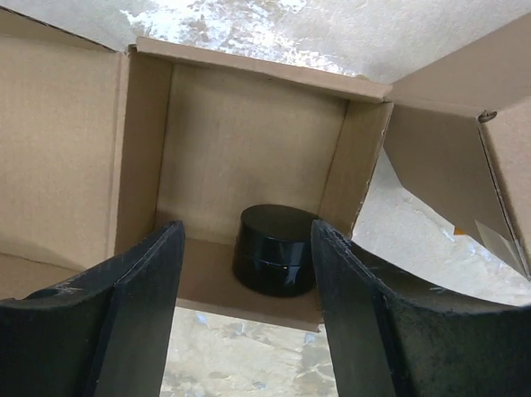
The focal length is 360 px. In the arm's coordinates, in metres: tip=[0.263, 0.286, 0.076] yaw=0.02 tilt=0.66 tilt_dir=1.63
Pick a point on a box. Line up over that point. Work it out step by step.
Box: pixel (90, 145)
Where the gripper would land: (250, 193)
Error right in the image: about -0.065 m
Error up in the image: about 0.035 m
Image right, in the arm's axes = (cos(yaw), sin(yaw)) = (cos(0.02), sin(0.02)) = (1.000, 0.020)
Image up, in the arm's axes = (-sin(yaw), cos(yaw)) = (-0.020, 1.000)
Move = error right * image right + error up * image up = -0.065 * (1.000, 0.020) + 0.035 * (-0.020, 1.000) = (-0.066, 0.034) m
New position = tip + move = (0.263, 0.286) + (-0.066, 0.034) = (0.197, 0.320) m
Distance to move = sqrt((-0.066)^2 + 0.034^2) = 0.074 m
Lined up before the move (within 0.02 m)? 0.074 >= 0.02, so no
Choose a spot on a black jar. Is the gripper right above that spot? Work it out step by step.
Black jar: pixel (272, 260)
Where the gripper would land: (250, 193)
Error right in the image: about 0.012 m
Error up in the image: about -0.019 m
Image right, in the arm's axes = (cos(yaw), sin(yaw)) = (cos(0.02), sin(0.02)) = (1.000, 0.020)
Image up, in the arm's axes = (-sin(yaw), cos(yaw)) = (-0.020, 1.000)
Move = error right * image right + error up * image up = 0.012 * (1.000, 0.020) + (-0.019) * (-0.020, 1.000) = (0.012, -0.019) m
New position = tip + move = (0.263, 0.286) + (0.012, -0.019) = (0.275, 0.267) m
Distance to move = sqrt(0.012^2 + (-0.019)^2) = 0.022 m
Lined up (within 0.02 m)? 0.022 >= 0.02, so no
